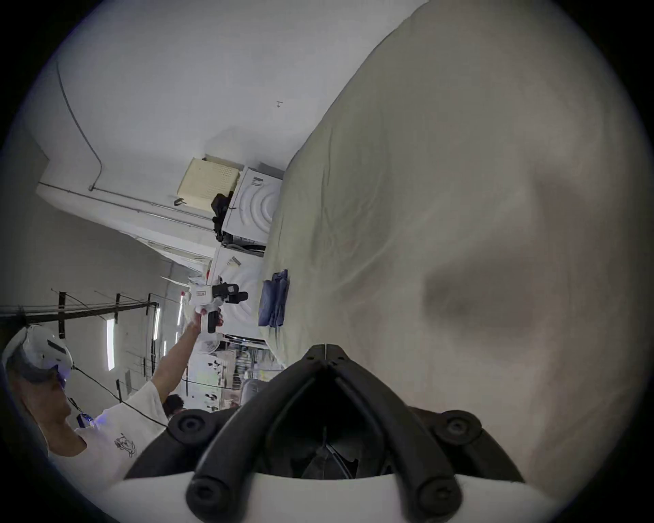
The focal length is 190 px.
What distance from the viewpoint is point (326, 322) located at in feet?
0.964

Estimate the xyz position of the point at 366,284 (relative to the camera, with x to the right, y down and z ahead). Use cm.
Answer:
(4.7, 2.7, 22.8)

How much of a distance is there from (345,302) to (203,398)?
4.278 m

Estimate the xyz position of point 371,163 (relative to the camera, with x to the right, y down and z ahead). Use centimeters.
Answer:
(7.1, -15.8, 28.0)

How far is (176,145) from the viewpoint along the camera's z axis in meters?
1.157

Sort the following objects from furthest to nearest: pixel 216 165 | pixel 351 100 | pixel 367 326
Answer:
1. pixel 216 165
2. pixel 351 100
3. pixel 367 326

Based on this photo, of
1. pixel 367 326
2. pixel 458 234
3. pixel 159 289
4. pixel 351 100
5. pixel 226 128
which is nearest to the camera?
pixel 458 234

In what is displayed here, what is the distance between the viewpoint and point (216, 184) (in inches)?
51.82

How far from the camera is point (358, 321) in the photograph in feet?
0.733

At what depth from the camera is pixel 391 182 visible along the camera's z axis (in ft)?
0.740

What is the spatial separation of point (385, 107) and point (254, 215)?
1.200m

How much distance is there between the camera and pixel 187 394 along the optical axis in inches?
99.25

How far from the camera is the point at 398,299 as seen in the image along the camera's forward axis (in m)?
0.178

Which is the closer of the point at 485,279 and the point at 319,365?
the point at 319,365

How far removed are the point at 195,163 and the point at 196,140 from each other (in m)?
0.201

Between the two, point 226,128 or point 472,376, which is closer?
point 472,376

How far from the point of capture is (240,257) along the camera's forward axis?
1215 mm

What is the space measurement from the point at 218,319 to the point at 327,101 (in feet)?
3.789

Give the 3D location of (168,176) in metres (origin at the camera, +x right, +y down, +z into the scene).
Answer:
(-1.824, -0.985, 1.584)

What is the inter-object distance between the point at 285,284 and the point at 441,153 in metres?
0.493

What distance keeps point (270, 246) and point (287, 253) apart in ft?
1.397

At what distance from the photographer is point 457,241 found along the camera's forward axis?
13.2cm
